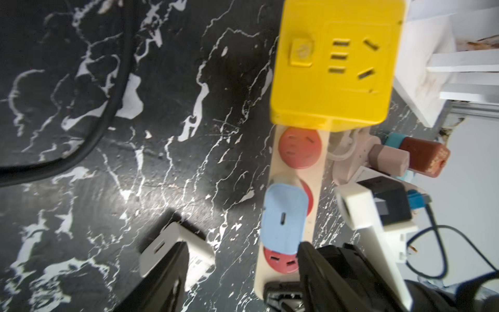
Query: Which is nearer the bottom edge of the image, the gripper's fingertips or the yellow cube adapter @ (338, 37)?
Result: the gripper's fingertips
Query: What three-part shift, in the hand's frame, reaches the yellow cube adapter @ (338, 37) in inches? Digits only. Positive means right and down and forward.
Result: [1.8, -3.8, 1.5]
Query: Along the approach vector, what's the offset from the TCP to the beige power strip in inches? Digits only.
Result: 2.1
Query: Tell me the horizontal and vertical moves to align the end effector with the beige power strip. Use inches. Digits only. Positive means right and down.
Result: [2.1, -0.5]
